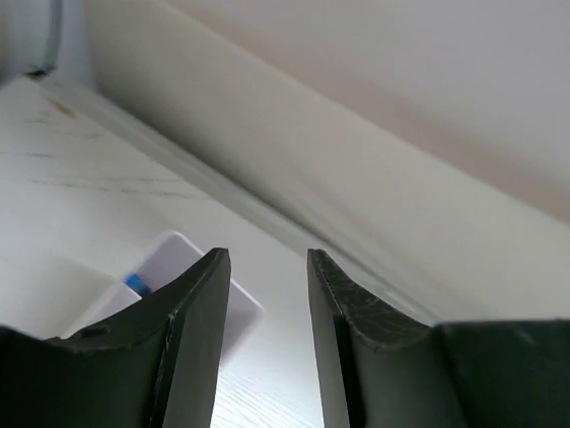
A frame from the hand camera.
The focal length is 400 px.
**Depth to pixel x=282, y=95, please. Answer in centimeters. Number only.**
40.5

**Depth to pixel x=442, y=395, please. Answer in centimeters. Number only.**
3.4

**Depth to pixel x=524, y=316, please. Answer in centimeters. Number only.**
49.8

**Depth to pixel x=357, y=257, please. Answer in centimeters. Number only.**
54.3

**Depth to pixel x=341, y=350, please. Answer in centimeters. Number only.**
6.7

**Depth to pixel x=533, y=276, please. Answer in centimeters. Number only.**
43.9

